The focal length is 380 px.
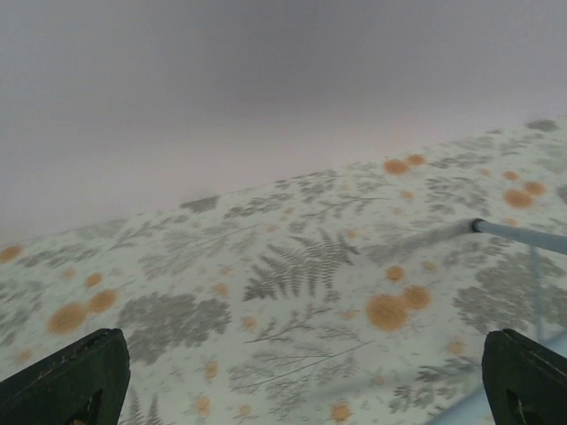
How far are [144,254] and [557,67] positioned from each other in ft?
2.30

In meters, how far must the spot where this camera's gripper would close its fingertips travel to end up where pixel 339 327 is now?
0.34

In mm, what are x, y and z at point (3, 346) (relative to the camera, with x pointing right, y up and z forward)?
(-306, -147, 429)

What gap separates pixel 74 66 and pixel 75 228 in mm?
237

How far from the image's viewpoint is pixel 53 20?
38.5 cm

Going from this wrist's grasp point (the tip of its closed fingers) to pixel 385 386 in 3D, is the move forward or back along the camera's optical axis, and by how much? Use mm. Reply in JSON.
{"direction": "forward", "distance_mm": 271}

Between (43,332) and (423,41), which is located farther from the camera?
(423,41)

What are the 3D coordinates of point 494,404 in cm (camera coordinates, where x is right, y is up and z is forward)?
(4.9, -4.5, 8.7)

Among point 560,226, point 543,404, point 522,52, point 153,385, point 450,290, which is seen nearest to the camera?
point 543,404

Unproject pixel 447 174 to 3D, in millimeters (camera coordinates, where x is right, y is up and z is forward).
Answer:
(254, 58, 581)

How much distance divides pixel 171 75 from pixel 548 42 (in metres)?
0.56

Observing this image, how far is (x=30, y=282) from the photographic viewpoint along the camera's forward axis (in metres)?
0.49

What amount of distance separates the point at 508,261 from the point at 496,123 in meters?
0.30

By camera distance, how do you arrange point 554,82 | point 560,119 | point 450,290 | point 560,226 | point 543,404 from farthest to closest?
point 560,119 > point 554,82 > point 560,226 > point 450,290 > point 543,404

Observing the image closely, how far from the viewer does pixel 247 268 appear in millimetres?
481

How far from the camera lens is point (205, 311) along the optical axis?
442 millimetres

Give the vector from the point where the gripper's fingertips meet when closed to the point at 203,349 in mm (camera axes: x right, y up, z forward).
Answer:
(-90, -111, 314)

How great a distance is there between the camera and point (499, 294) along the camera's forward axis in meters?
0.43

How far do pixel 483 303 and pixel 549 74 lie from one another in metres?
0.43

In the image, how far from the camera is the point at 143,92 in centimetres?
45.6

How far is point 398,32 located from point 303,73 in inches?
5.32

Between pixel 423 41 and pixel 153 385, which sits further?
pixel 423 41

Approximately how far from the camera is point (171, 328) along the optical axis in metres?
0.43

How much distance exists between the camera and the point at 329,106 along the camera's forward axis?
0.54 m

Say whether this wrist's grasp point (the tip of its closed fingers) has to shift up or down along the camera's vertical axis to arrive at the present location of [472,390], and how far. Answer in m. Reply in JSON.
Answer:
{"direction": "down", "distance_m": 0.135}

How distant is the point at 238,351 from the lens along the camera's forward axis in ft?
1.33

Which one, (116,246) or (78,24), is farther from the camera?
(116,246)
